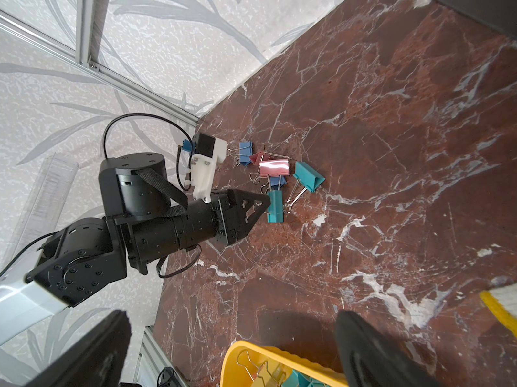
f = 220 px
<question>tool tip to the teal clip at [276, 208], distance please
Roughly is fine. Reply in plain English.</question>
<answer>It measures 11 inches.</answer>
<question>Give me the fingertip distance to the yellow tray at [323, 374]. Roughly is fine. Reply in plain English.</question>
<answer>approx 7 inches</answer>
